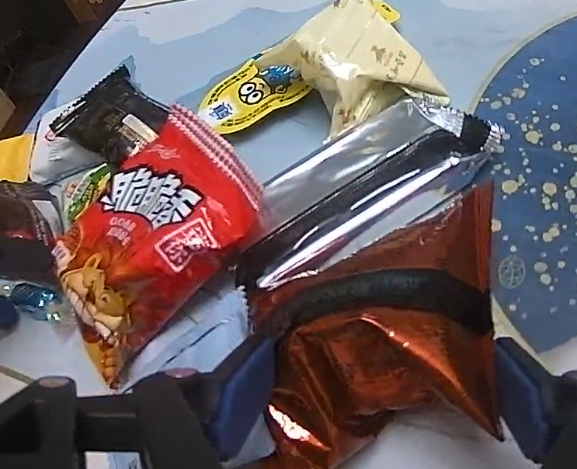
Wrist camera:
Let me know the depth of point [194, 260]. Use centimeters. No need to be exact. 26 centimeters
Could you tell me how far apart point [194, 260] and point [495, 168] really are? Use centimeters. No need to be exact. 15 centimeters
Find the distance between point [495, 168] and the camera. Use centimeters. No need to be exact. 26 centimeters
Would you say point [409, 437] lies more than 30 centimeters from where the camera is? no
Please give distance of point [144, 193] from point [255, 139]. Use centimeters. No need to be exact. 7 centimeters
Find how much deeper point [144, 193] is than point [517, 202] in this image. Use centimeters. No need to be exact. 4 centimeters
